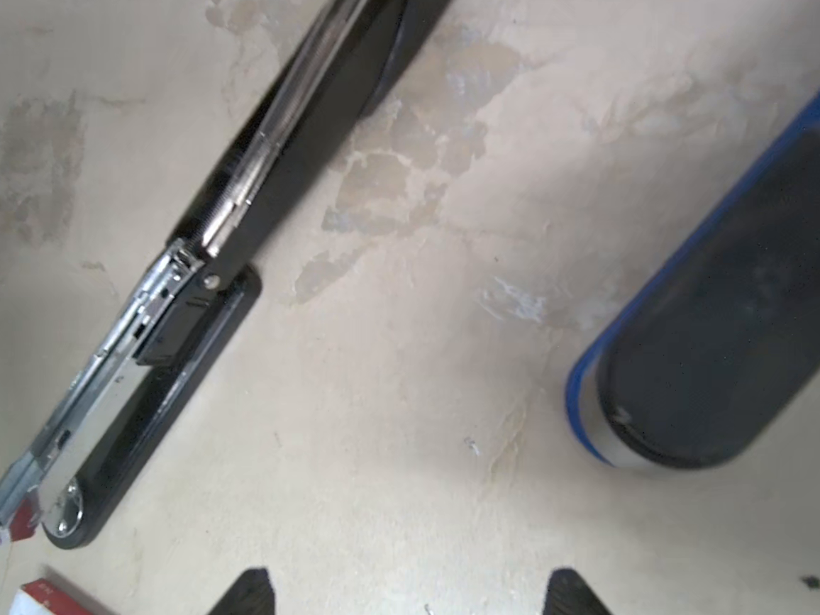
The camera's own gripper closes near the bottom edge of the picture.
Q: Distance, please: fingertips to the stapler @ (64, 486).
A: The gap is 7 in.
